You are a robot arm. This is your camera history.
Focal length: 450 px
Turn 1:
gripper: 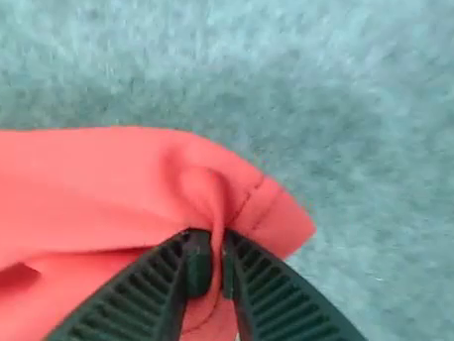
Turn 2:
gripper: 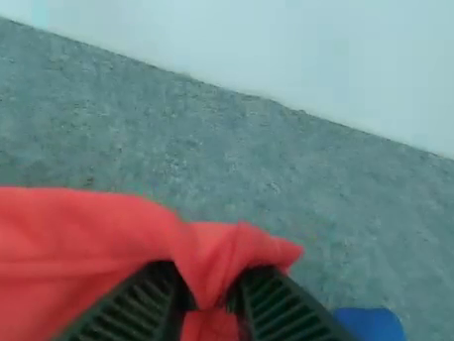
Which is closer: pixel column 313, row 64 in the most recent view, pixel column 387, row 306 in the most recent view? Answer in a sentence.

The nearer one is pixel column 387, row 306 in the most recent view.

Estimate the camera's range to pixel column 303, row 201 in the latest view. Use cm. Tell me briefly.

Somewhere near 44.7 centimeters.

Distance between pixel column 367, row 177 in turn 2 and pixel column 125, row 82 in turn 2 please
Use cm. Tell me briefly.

~28.0 centimeters

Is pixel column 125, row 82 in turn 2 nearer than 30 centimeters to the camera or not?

no

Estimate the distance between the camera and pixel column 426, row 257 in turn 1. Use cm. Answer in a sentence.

That's 19.9 centimeters.

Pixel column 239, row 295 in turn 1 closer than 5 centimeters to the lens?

no

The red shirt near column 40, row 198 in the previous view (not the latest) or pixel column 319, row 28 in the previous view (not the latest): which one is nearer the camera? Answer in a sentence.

The nearer one is the red shirt near column 40, row 198 in the previous view (not the latest).

